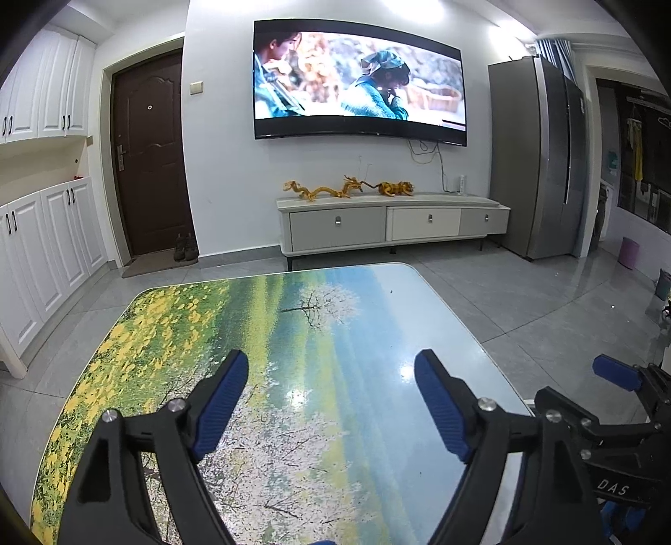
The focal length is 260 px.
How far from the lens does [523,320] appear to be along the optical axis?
3.322 feet

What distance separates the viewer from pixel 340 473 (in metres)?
0.169

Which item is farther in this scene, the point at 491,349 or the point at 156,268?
the point at 156,268

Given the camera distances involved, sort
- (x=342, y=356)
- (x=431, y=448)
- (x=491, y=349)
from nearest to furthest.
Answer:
(x=431, y=448), (x=342, y=356), (x=491, y=349)

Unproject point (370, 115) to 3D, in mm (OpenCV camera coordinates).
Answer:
(246, -1075, 1394)

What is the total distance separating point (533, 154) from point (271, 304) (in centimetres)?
212.6

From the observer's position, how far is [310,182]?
158.4cm

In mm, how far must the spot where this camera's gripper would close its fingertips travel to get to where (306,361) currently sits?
174

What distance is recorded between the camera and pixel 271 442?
197 mm

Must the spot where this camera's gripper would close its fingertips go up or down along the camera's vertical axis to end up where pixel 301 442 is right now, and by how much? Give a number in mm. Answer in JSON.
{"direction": "down", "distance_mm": 108}

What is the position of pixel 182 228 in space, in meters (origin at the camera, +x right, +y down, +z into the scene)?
(-1.388, -0.501, 2.063)

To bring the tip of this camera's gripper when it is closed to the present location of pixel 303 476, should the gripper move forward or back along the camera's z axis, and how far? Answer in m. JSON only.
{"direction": "forward", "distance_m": 0.037}

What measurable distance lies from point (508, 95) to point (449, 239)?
1424 millimetres

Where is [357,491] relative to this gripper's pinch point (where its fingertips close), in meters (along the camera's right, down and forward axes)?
(0.021, 0.130, 0.023)

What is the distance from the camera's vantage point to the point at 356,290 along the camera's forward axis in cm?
42.9

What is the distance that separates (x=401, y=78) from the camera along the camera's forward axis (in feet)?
4.237

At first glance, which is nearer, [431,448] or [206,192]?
[431,448]

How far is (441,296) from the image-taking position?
1.252m

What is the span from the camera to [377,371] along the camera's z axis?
0.897 ft

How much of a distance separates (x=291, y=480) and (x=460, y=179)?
7.139 ft

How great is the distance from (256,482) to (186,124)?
5.918 feet

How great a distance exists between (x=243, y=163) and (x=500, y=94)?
2157 millimetres

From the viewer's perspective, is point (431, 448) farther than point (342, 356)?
No

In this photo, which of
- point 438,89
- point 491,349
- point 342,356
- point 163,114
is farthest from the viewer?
point 163,114

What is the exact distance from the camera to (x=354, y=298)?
0.409 metres

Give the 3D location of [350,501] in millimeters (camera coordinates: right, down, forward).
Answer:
(14, 170, 146)

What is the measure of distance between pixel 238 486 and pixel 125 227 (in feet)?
8.884
